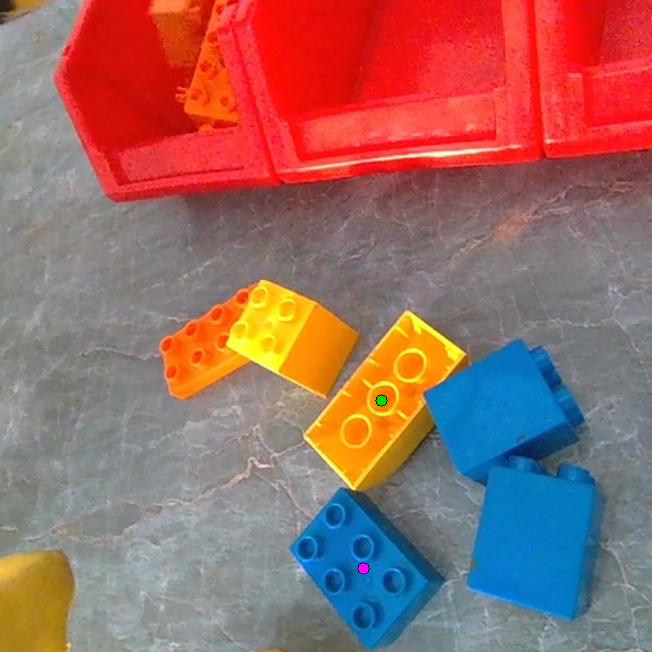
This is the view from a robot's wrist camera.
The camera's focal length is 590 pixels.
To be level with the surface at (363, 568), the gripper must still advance 86 mm.
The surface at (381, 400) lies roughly 136 mm from the fingertips.
